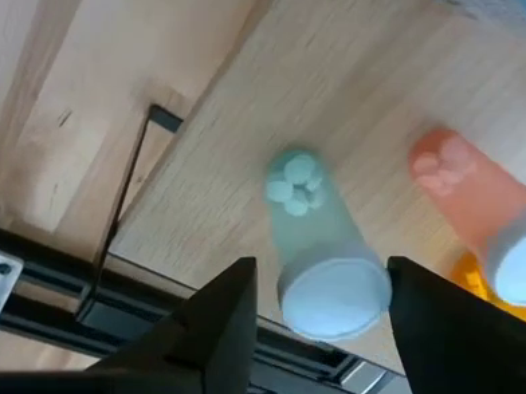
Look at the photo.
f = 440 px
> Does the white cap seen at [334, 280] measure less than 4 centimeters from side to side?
yes
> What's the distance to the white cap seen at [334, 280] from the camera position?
roughly 10.0 centimeters
